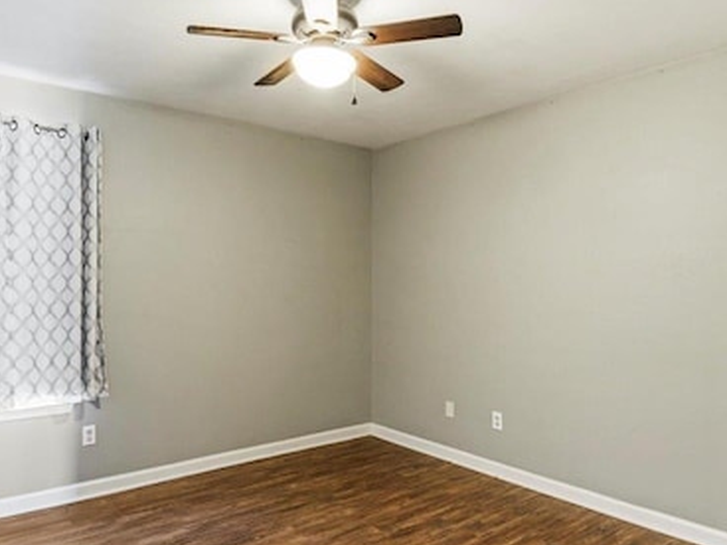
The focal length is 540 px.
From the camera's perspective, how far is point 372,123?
13.5 feet

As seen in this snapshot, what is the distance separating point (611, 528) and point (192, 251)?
10.1ft

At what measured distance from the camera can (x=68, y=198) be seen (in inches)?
123

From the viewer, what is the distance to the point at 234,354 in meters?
3.96

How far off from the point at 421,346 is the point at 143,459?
225cm

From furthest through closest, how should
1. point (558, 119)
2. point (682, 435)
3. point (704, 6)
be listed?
point (558, 119) > point (682, 435) > point (704, 6)

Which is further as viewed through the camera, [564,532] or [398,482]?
[398,482]

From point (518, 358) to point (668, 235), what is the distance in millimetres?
1180

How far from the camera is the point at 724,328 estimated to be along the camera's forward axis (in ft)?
9.57

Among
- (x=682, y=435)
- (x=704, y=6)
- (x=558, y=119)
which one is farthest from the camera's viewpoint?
(x=558, y=119)

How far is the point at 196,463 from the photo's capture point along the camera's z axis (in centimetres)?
369

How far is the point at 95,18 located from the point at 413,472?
3.34m

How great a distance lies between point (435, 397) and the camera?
427cm

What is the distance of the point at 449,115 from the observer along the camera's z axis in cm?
396

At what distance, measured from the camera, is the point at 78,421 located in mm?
3189

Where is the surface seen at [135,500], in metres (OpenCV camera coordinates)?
(-1.42, 1.41, 3.19)

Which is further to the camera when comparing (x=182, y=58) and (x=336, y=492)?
(x=336, y=492)

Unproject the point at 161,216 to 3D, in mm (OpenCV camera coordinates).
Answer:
(-1401, -381, 3619)

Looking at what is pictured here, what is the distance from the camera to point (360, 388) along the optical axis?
4.73 meters

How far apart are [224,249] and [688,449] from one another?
3.09 m

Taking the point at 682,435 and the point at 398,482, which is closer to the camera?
the point at 682,435

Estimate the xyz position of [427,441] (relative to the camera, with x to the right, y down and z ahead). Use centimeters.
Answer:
(48, 134, 430)

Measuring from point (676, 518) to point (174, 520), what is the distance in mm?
2722
